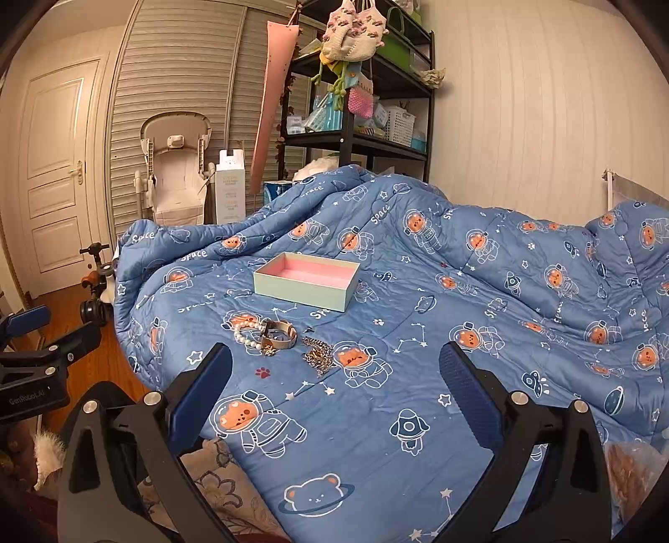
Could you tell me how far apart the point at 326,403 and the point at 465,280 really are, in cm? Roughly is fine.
52
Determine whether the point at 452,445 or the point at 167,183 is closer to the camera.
point at 452,445
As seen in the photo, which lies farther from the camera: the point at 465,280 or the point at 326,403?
point at 465,280
